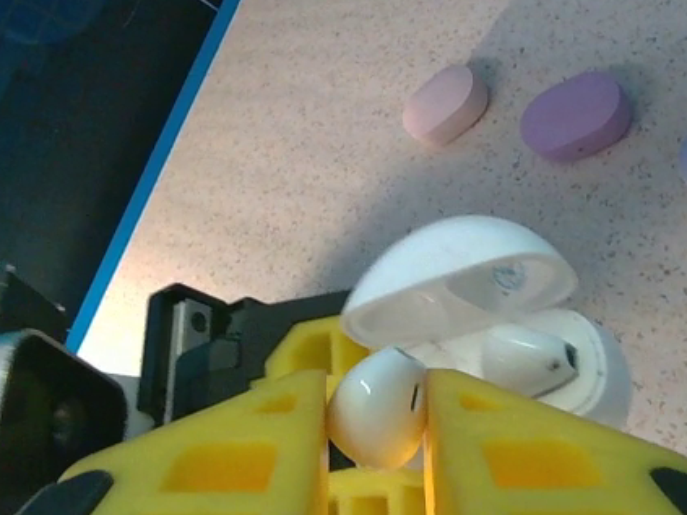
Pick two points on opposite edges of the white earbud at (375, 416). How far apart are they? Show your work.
Physical size ≈ 1.5 cm
Edge pixels: (375, 353), (375, 468)
Size in the image = 468 − 353 = 115 px
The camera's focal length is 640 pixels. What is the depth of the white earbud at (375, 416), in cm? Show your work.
Distance from the camera = focal length × physical size / size in the image = 640 × 1.5 / 115 = 8.3 cm
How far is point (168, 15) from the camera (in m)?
0.774
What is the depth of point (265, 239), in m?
0.532
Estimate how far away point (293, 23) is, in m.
0.650
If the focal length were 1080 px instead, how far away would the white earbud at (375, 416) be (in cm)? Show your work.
Distance from the camera = focal length × physical size / size in the image = 1080 × 1.5 / 115 = 14.1 cm
